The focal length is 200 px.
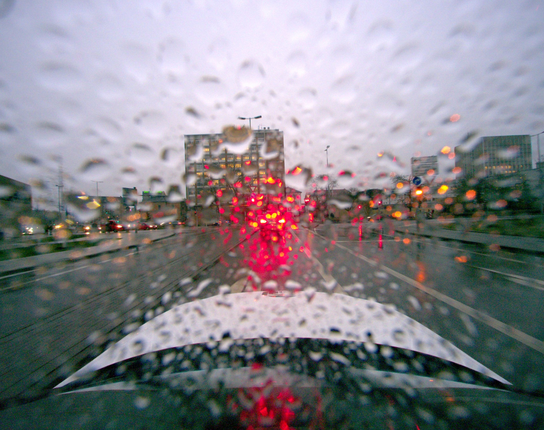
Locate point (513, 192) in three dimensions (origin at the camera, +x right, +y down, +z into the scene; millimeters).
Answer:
(74527, -6740, 63884)

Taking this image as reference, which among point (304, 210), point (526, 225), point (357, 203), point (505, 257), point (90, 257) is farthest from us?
point (357, 203)

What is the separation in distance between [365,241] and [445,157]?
8601 mm

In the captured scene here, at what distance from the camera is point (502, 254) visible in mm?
6945

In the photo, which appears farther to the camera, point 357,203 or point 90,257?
point 357,203

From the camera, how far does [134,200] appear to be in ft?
91.5

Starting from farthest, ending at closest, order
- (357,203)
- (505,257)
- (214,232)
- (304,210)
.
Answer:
1. (357,203)
2. (214,232)
3. (304,210)
4. (505,257)

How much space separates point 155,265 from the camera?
634 cm

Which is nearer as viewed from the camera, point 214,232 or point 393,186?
point 393,186

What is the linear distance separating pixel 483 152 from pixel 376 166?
5911 millimetres

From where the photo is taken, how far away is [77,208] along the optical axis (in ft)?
211

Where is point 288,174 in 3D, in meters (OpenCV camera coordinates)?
(1.53, -4.84, 25.14)

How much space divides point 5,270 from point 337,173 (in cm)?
2194

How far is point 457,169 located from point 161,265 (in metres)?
17.4

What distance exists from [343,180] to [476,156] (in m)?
10.1

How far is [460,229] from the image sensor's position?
13.4 metres

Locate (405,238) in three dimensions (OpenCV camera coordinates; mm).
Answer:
(9510, 1770, 14914)

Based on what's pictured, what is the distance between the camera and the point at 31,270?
22.5 ft

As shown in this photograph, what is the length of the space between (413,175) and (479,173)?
342 centimetres

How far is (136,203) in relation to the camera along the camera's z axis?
2829 cm

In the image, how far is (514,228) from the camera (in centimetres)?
1164

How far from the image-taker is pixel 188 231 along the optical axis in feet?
218

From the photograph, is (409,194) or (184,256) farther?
(409,194)
